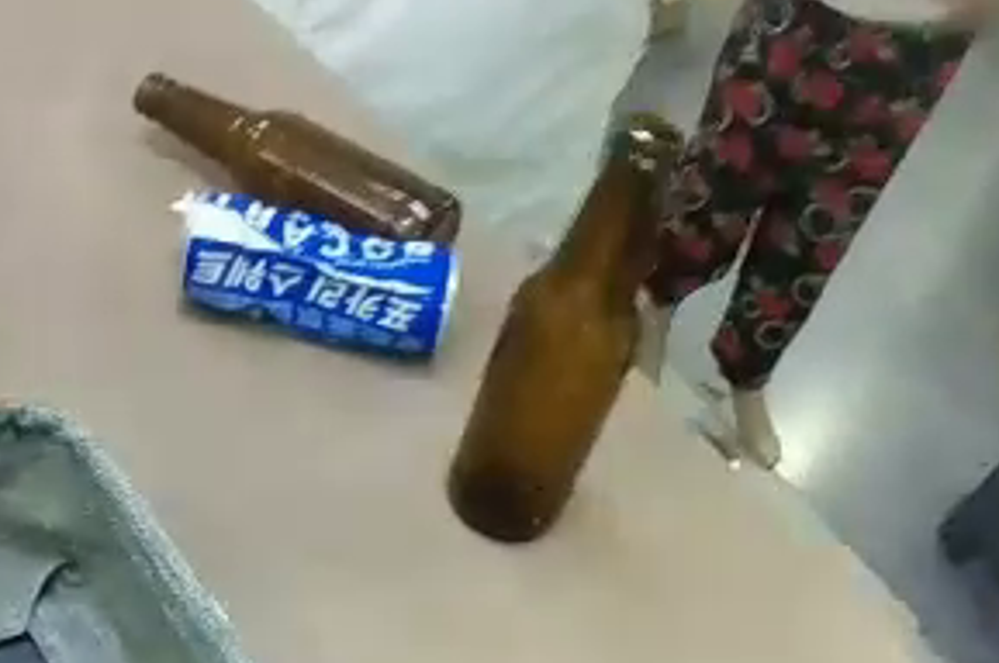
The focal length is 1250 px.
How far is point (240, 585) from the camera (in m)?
0.489
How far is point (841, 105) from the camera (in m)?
1.323
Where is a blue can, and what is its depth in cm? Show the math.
Position in the image: (288, 267)
Opposite edges: (189, 244), (447, 310)
Size in pixels = sqrt((447 - 189)^2 + (310 - 244)^2) = 266 px
Real size ≈ 12.1 cm
Depth = focal length * real size / size in pixels = 1250 * 12.1 / 266 = 56.9 cm
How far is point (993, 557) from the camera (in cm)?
190.4
